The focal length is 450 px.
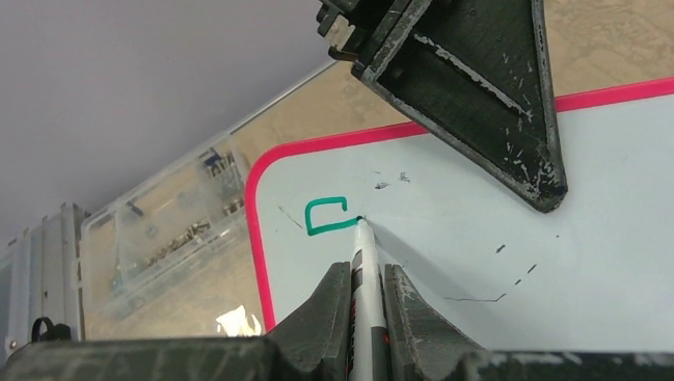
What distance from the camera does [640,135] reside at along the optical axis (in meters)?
0.148

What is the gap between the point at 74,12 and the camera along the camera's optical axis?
0.502 meters

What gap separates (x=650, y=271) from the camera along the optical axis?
14.9 cm

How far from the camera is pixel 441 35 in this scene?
0.492ft

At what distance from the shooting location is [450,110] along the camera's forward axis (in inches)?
6.21

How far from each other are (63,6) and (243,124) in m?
0.224

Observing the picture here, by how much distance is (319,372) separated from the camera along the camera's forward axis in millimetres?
62

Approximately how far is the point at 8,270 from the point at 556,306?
671 millimetres

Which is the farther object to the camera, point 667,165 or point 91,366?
point 667,165

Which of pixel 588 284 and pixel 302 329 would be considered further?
pixel 588 284

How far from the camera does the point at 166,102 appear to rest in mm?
603

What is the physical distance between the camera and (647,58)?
1.314ft

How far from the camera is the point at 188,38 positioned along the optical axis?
0.563m

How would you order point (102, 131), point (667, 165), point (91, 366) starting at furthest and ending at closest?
1. point (102, 131)
2. point (667, 165)
3. point (91, 366)

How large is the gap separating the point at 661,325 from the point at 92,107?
1.986 feet

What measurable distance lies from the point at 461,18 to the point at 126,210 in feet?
1.649

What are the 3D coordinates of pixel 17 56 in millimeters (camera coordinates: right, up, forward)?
(-337, 142, 506)

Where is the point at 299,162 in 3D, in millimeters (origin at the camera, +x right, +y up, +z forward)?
(-16, 12, 197)

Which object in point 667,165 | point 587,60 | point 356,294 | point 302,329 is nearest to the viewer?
point 302,329

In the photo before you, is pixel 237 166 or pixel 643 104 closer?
pixel 643 104

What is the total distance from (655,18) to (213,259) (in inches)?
20.05

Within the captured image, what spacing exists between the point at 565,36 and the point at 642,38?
0.237ft

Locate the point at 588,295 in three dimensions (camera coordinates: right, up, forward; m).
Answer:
(0.092, -0.039, 0.157)
